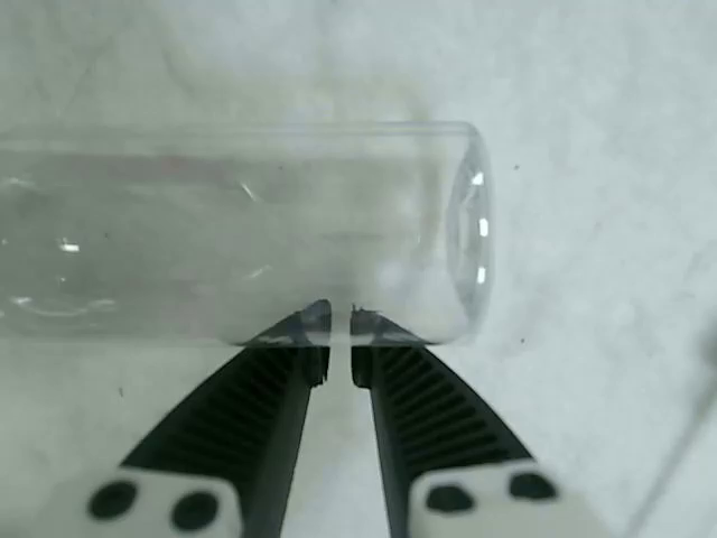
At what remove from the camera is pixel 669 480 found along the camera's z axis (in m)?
0.146

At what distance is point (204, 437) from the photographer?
89mm

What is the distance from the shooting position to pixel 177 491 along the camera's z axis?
7.3cm

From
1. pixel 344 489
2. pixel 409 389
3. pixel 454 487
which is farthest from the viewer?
pixel 344 489

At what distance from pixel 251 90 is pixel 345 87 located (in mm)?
21

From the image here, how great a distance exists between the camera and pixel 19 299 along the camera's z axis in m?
0.124

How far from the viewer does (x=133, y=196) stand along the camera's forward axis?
119mm

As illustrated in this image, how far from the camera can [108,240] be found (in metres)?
0.121

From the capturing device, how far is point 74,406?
0.136 m

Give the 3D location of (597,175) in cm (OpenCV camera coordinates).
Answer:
(5.3, -2.2, 11.8)

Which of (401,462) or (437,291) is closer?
(401,462)

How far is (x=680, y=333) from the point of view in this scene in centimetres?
13.1

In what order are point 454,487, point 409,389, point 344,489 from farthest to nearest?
1. point 344,489
2. point 409,389
3. point 454,487

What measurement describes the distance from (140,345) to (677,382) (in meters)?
0.142

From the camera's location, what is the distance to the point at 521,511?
0.072 meters

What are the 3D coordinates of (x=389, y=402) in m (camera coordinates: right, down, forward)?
(0.004, 0.027, 0.103)

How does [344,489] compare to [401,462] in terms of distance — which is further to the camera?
[344,489]

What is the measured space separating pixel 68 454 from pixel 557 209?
0.145 m

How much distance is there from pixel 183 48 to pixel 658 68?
10.3cm

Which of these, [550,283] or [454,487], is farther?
[550,283]

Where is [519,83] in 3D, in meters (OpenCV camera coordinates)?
(0.033, -0.041, 0.111)

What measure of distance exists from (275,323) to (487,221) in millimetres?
58

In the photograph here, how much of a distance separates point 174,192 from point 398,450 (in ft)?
0.252
